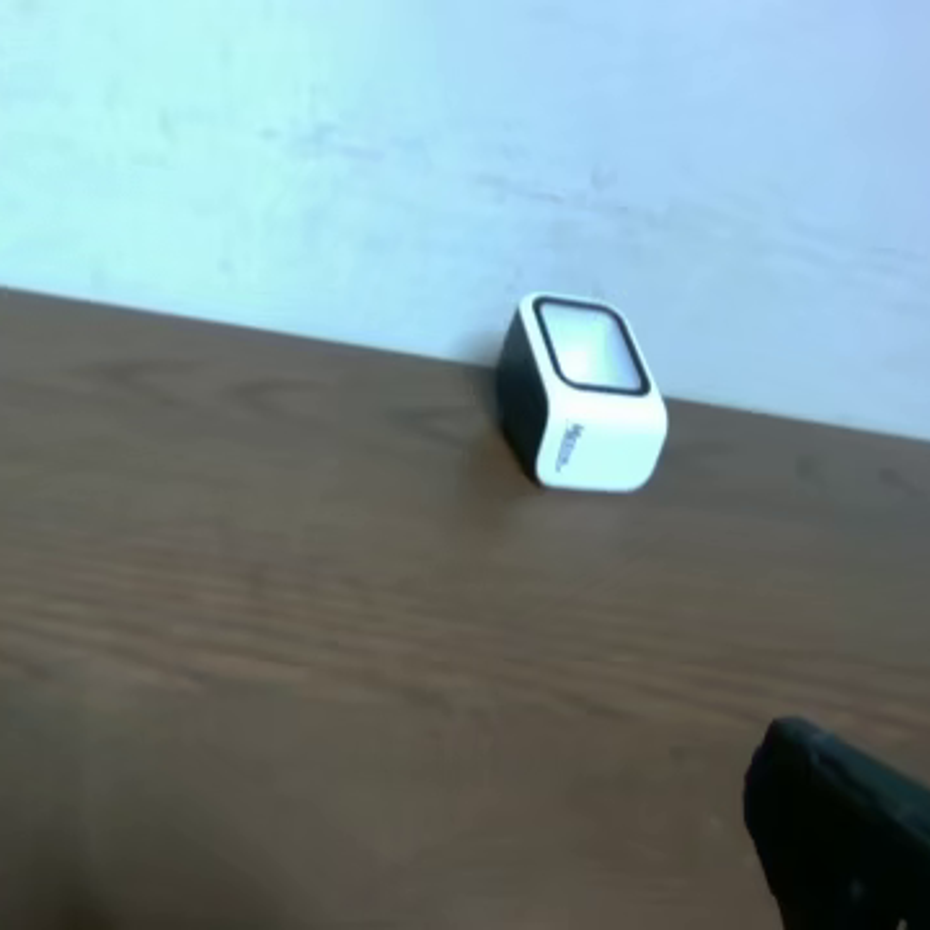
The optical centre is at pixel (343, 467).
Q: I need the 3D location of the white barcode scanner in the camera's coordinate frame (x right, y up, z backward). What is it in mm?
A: (145, 35, -514)
